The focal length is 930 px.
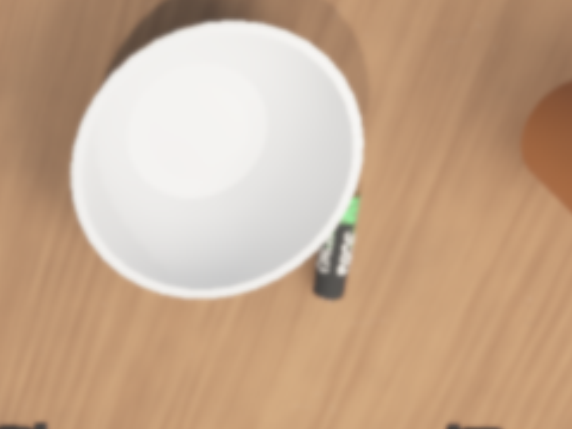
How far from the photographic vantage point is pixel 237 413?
44.5 centimetres

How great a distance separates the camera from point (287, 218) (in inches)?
14.85

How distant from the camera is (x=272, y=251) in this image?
373 millimetres

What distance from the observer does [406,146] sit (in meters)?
0.408

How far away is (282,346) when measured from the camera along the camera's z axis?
0.436 meters

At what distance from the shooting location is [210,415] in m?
0.441

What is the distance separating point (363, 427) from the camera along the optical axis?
0.474 m
